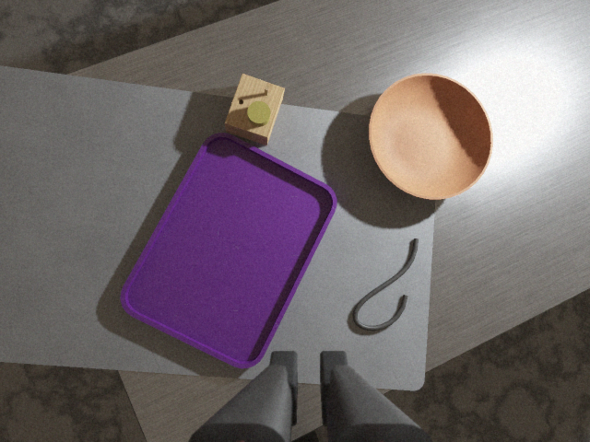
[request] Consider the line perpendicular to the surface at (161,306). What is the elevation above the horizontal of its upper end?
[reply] Approx. 90°.
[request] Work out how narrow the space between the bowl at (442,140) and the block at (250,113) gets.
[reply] Approx. 109 mm.
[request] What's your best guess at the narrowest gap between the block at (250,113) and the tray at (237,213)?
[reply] Approx. 5 mm.
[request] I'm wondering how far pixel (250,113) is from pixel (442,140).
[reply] Approx. 254 mm.
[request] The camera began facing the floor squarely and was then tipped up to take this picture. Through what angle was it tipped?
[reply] Approx. 8°.
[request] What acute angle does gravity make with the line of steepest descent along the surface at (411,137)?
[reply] Approx. 90°.
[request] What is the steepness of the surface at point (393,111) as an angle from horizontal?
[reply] Approx. 32°.
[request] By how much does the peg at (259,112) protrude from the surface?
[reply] Approx. 12 mm.
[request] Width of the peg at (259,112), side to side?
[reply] Approx. 27 mm.
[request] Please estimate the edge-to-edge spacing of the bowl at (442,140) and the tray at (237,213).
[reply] Approx. 61 mm.
